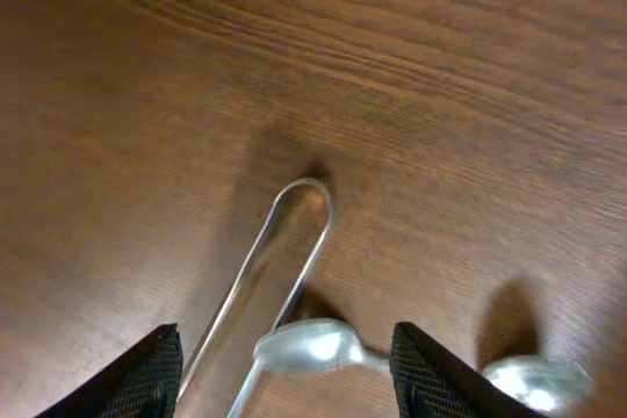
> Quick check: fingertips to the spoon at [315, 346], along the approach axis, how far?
Roughly 4.1 cm.
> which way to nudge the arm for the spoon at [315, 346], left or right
right
